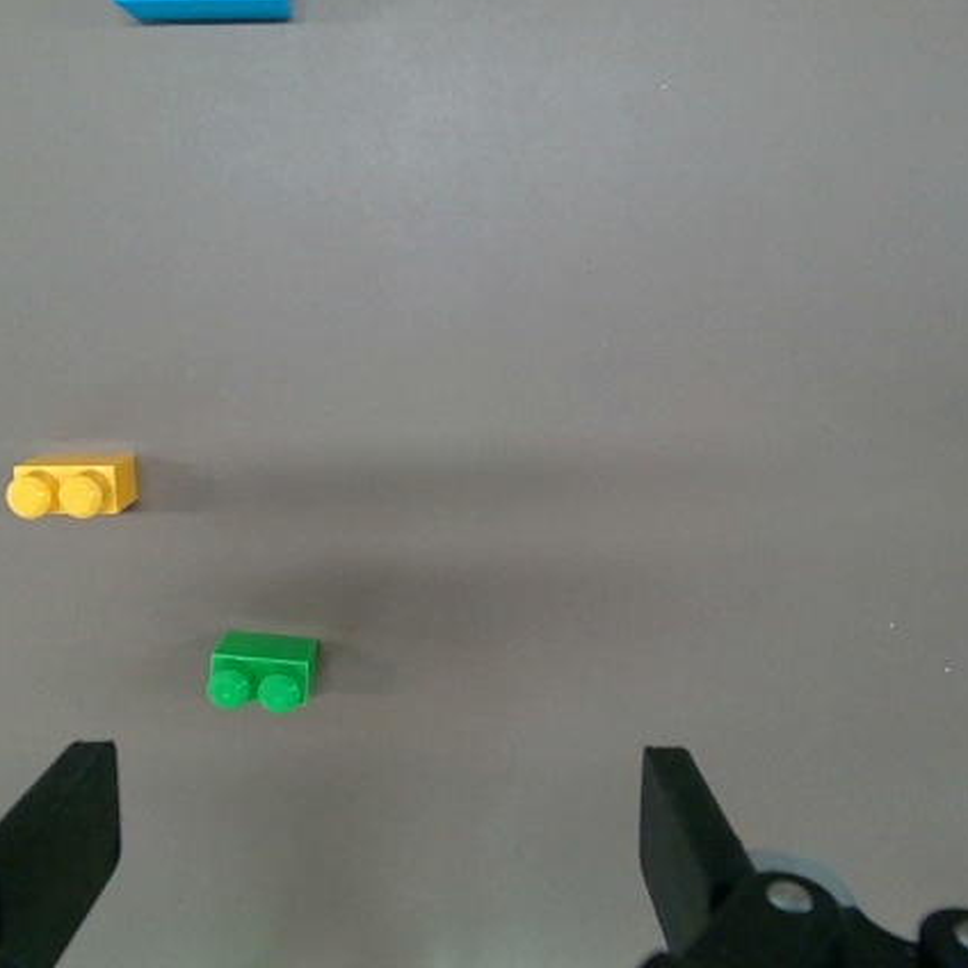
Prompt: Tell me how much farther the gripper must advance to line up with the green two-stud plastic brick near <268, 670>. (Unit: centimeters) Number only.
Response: 38.5

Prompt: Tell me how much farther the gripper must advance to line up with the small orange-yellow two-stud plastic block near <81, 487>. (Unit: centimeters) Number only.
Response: 36.5

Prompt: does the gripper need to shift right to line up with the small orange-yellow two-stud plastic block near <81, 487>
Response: No

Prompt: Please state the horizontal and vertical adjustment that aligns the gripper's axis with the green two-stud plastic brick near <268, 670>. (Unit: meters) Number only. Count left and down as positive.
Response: (0.100, 0.124)

